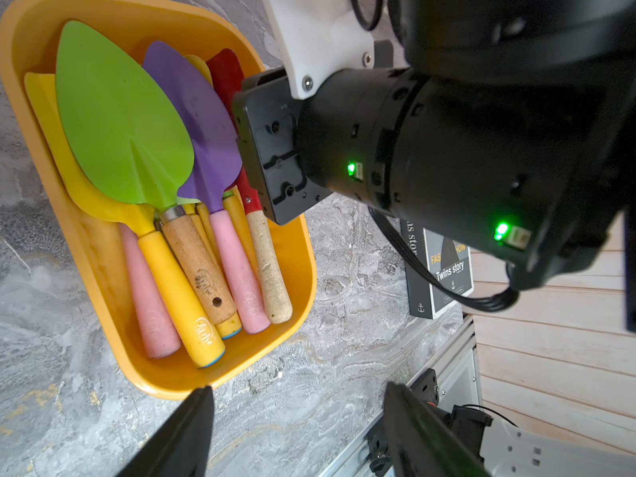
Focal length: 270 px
Give me the side offset to the yellow-orange storage box at 172,384, measured from the fingertips. In millimeters, please. left: 84
Along the tool's pointing axis, how far past the tip is the yellow-orange storage box at 172,384 in millimeters? Just the number. 57
